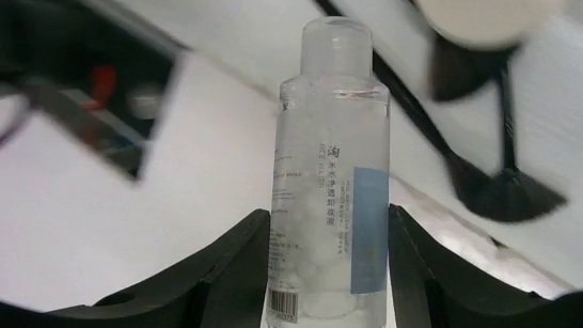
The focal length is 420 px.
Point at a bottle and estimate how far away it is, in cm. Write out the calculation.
Location: (326, 298)
Opposite edges: (272, 194), (387, 196)
Size in pixels = sqrt((387 - 272)^2 + (196 - 194)^2) = 115 px
Actual size ≈ 3.6 cm
Distance from the camera = focal length * actual size / size in pixels = 420 * 3.6 / 115 = 13.1 cm
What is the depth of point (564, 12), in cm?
23.7
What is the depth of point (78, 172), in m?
0.377
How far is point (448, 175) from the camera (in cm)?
27.4
